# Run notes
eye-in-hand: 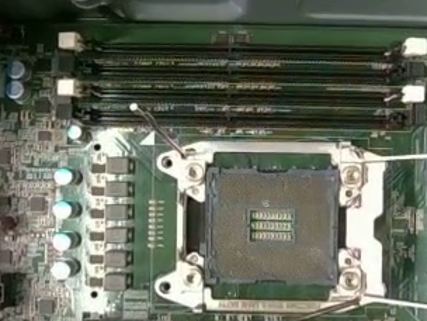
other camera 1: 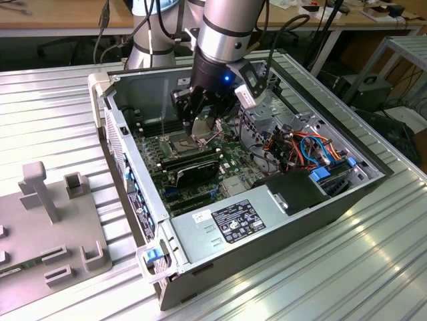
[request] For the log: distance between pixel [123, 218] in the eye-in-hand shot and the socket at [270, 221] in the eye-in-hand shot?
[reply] Roughly 66 millimeters.
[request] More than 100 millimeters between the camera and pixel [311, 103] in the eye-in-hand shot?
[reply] Yes.
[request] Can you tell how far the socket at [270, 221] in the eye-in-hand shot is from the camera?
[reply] Roughly 246 millimeters.
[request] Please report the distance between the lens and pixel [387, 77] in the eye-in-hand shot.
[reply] Roughly 246 millimeters.
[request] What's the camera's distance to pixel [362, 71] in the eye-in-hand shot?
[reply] Roughly 248 millimeters.
